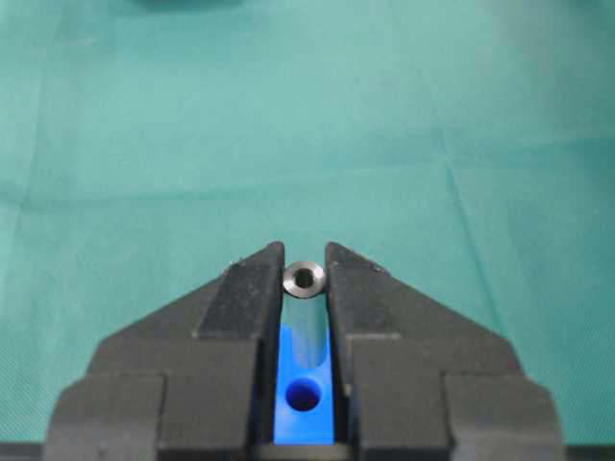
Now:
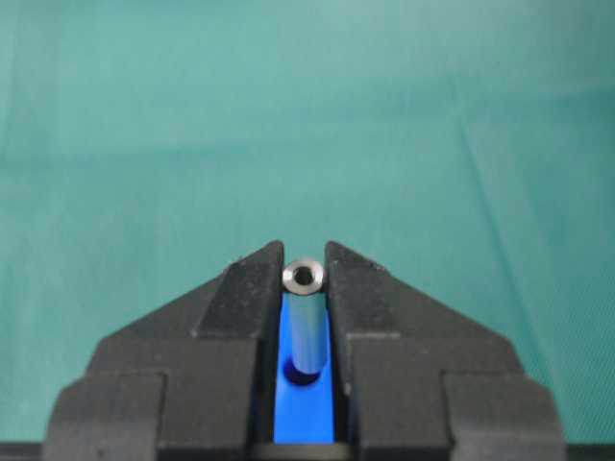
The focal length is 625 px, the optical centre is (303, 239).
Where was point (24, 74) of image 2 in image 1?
[49, 122]
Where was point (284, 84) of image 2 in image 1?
[288, 132]
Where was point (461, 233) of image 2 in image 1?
[449, 270]
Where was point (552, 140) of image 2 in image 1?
[532, 186]
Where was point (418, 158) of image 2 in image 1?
[410, 201]
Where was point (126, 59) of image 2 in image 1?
[143, 109]
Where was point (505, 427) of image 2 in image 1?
on the gripper
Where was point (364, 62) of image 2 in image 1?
[361, 114]
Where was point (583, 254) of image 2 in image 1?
[561, 289]
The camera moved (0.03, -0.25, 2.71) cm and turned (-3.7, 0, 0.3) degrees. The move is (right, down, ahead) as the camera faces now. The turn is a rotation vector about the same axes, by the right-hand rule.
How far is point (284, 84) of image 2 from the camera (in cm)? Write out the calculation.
Match in image 1: (288, 132)
Lens distortion: small
With the camera's turn undone = (288, 132) rotated by (3.7, 0, -0.3) degrees = (287, 90)
Parallax in y = 90 - 84 = 6 px, too small to triangulate
Depth by eye ≈ 34.8 cm
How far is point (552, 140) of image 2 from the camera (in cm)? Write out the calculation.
Match in image 1: (532, 186)
Lens distortion: small
With the camera's turn undone = (532, 186) rotated by (3.7, 0, -0.3) degrees = (533, 144)
Parallax in x = 533 - 552 = -19 px
Pixels from centre = 533 - 303 = 230 px
Depth = (focal length · move right - pixels from centre · move ahead) / parallax = (625 · 0.03 - 230 · 2.71) / (-19) = (18.75 - 623.3) / (-19) = -604.55 / (-19) = 31.8 cm
